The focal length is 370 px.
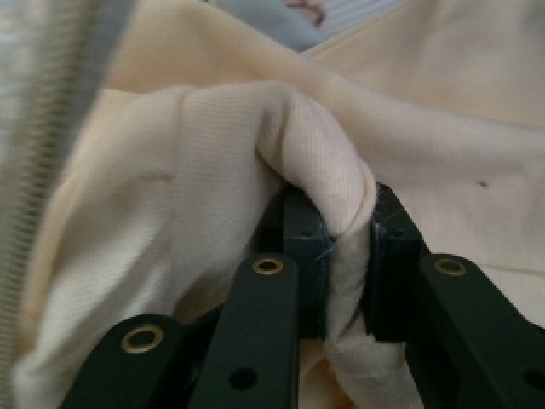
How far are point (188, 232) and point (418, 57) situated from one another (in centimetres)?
10.8

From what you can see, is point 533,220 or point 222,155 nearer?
point 222,155

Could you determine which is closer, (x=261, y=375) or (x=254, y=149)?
(x=261, y=375)

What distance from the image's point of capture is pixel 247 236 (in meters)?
0.088

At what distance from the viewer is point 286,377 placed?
0.050 meters

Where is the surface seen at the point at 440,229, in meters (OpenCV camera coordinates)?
(0.054, 0.008, 0.114)

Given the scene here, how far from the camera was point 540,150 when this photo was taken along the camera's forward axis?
0.117 m

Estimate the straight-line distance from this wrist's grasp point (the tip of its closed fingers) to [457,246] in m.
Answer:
0.041

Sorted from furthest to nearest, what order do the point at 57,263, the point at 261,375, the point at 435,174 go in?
the point at 435,174
the point at 57,263
the point at 261,375

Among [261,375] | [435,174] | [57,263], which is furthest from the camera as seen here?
[435,174]

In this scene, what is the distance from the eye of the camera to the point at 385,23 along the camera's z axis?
12.8 centimetres

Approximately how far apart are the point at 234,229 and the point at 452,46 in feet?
0.357

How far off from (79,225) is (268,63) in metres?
0.064

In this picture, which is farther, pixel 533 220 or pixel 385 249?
pixel 533 220

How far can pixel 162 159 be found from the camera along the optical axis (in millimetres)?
79

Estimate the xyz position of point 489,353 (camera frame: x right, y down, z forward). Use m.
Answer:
(0.031, 0.022, 0.051)

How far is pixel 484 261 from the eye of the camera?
11.2 cm

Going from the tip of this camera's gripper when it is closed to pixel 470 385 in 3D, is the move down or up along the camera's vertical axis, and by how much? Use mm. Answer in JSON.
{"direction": "down", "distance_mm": 20}

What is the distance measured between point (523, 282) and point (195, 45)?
0.122 m

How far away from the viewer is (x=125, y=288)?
2.87 inches

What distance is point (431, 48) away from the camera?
132 millimetres

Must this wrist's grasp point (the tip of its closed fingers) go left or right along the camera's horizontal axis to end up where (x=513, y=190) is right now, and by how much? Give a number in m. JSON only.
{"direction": "right", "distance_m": 0.063}

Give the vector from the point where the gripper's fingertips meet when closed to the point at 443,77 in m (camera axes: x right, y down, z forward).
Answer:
(0.047, -0.055, 0.024)

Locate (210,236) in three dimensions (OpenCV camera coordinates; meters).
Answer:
(-0.014, 0.007, 0.083)

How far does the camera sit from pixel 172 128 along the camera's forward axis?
0.262 feet

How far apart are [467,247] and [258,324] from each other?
84 millimetres

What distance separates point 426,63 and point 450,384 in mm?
114
